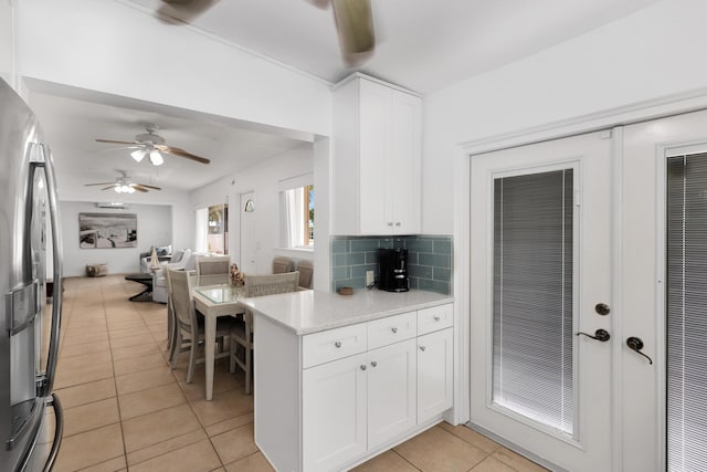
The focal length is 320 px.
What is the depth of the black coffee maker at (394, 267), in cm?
247.5
